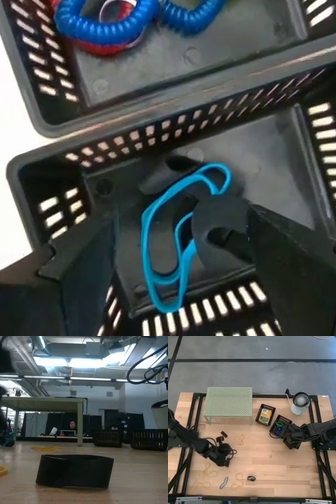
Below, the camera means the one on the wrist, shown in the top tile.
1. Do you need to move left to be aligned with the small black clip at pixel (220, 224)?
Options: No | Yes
No
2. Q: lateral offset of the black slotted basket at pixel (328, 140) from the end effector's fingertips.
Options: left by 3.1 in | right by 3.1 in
right by 3.1 in
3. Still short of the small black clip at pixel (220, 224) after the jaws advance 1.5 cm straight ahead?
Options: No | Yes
Yes
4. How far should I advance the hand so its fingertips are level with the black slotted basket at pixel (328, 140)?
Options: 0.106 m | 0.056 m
0.056 m
